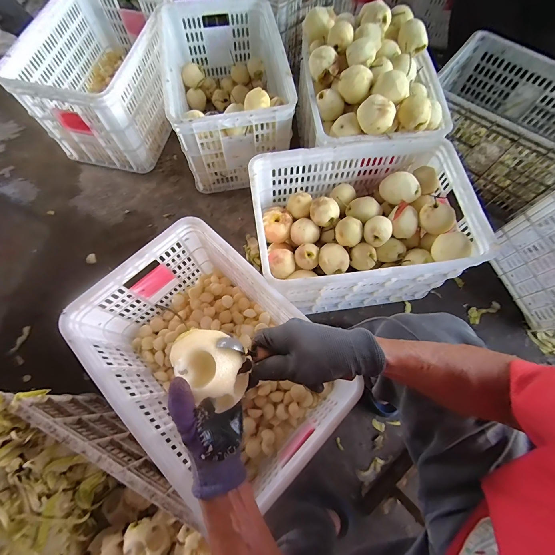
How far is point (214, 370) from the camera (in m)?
0.289
